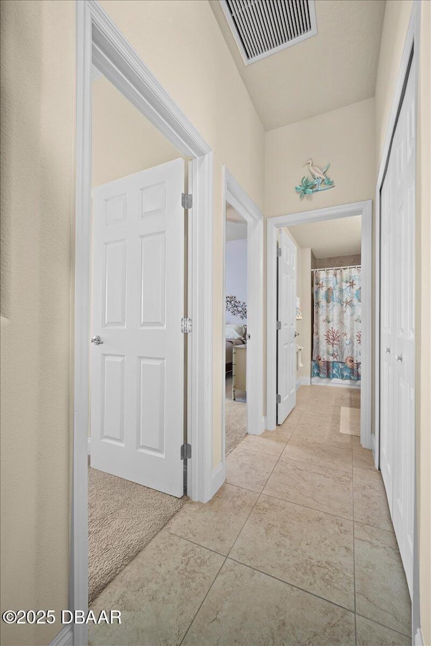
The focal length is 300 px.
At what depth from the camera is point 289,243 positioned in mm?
3369

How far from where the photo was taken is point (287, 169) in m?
2.75

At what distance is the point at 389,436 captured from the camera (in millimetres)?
1692

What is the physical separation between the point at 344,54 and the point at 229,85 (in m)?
0.81

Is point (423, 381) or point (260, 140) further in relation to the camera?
point (260, 140)

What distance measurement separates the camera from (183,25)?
1.48 metres

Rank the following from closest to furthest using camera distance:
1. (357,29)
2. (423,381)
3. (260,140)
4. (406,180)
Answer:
(423,381) → (406,180) → (357,29) → (260,140)

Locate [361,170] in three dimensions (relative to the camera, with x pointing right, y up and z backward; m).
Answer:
(1.19, 1.25, -2.45)

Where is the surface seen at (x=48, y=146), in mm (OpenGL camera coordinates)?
(-446, 473, -805)

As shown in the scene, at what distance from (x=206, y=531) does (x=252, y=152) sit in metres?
2.70

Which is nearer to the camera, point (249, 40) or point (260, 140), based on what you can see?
point (249, 40)

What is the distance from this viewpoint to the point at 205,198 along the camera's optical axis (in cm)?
169

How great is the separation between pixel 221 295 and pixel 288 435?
1561 mm

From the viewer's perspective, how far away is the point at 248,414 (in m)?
2.74

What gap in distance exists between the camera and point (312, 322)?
538 cm

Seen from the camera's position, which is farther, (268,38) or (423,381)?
(268,38)

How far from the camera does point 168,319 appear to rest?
173cm

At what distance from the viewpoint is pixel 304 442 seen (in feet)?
8.34

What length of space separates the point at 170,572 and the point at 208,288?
1304mm

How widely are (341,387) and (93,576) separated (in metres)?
4.51

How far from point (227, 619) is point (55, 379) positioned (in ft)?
3.29

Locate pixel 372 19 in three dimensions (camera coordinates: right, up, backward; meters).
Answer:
(0.94, 1.82, -1.80)

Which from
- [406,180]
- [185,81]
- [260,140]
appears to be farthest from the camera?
[260,140]
